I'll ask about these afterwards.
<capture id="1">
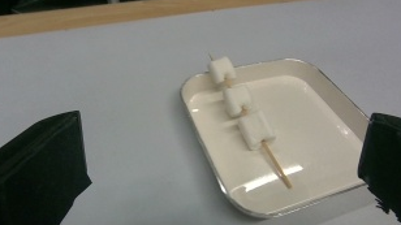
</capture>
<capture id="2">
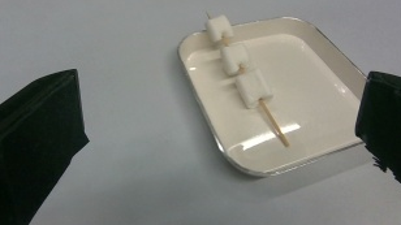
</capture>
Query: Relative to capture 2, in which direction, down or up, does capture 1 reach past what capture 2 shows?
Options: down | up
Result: up
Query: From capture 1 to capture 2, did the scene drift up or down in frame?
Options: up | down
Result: up
